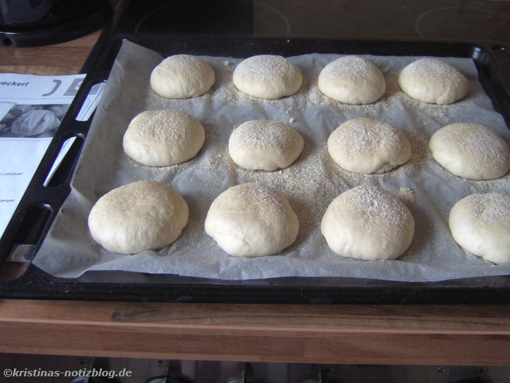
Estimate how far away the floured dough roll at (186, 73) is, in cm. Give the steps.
Endpoints: (150, 76), (215, 76)
Real span ≈ 7.1 cm
Apparent span = 215 - 150 = 65 px
Focal length ≈ 470 px
Depth = focal length · real span / apparent span = 470 · 7.1 / 65 = 51.3 cm
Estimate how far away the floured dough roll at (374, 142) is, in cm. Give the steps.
Endpoints: (327, 147), (411, 147)
Real span ≈ 8.0 cm
Apparent span = 411 - 327 = 84 px
Depth = focal length · real span / apparent span = 470 · 8.0 / 84 = 44.8 cm
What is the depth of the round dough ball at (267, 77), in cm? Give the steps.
Endpoints: (232, 75), (302, 79)
Real span ≈ 7.7 cm
Apparent span = √((302 - 232)² + (79 - 75)²) = 70 px
Depth = focal length · real span / apparent span = 470 · 7.7 / 70 = 51.7 cm
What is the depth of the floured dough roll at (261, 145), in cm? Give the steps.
Endpoints: (228, 145), (304, 145)
Real span ≈ 7.3 cm
Apparent span = 304 - 228 = 76 px
Depth = focal length · real span / apparent span = 470 · 7.3 / 76 = 45.1 cm
